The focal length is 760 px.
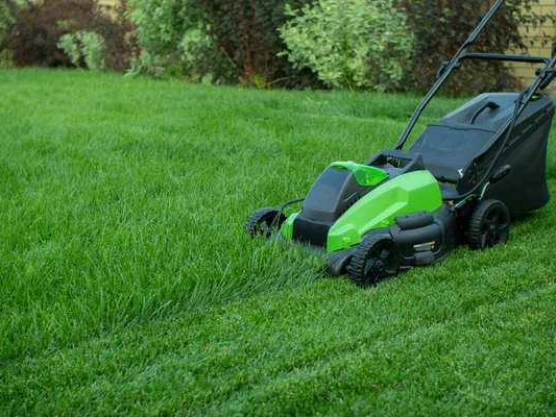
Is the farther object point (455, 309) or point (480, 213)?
point (480, 213)

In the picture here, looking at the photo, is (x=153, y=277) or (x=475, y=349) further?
(x=153, y=277)

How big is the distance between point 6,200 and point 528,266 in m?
2.72

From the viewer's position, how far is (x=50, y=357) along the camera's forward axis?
249 centimetres

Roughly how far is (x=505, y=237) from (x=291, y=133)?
8.98ft

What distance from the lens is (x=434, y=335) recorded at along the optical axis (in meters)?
2.64

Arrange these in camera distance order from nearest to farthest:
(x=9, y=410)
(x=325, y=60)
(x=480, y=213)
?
1. (x=9, y=410)
2. (x=480, y=213)
3. (x=325, y=60)

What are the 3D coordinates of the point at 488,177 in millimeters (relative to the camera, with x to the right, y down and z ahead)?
(1019, -149, 3651)

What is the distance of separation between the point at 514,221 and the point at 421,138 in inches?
28.9

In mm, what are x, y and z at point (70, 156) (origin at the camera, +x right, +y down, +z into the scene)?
(-1443, -359, 5275)

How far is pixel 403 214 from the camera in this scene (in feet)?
11.0

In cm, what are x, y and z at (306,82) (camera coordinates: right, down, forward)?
(35, -157, 943)

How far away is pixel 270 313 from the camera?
2877 millimetres

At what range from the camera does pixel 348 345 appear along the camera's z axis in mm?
2584

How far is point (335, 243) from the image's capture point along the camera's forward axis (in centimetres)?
323

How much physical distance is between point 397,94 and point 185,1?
3.23 metres

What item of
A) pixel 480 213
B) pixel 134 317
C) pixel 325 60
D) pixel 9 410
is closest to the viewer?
pixel 9 410

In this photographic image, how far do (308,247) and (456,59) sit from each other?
1653 millimetres

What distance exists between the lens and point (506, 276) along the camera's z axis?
126 inches

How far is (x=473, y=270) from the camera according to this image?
130 inches

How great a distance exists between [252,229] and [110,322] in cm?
96

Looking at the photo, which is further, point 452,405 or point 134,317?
point 134,317

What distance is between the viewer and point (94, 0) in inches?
554
